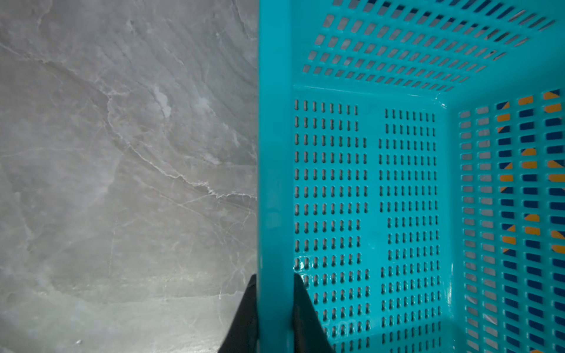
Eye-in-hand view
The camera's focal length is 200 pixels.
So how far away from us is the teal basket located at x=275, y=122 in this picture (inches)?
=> Roughly 2.8 in.
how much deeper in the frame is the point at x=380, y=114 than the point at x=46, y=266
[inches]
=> Just about 2.6 in.
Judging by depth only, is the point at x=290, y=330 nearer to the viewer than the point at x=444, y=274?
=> Yes
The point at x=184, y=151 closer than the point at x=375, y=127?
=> Yes
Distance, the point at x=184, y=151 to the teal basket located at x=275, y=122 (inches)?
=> Straight line: 4.7 in.
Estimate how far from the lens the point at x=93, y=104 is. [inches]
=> Around 5.9 in.
